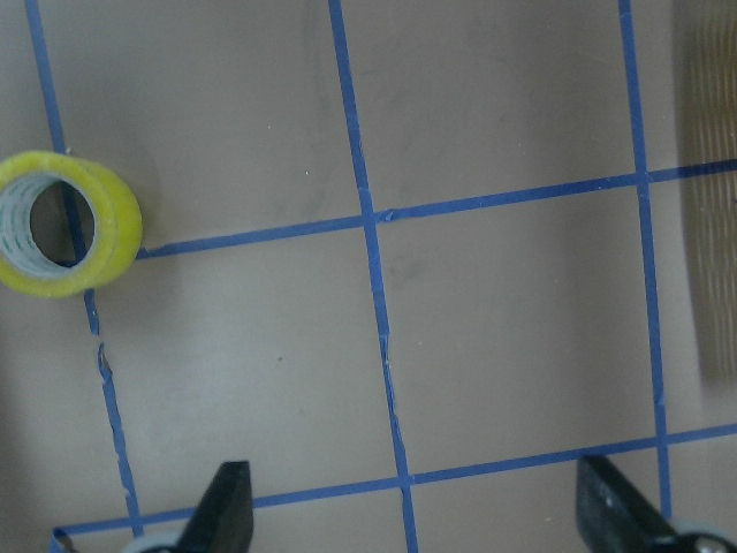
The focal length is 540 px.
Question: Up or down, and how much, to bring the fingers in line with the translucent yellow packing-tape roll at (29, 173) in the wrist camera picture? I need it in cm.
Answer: 10.8 cm up

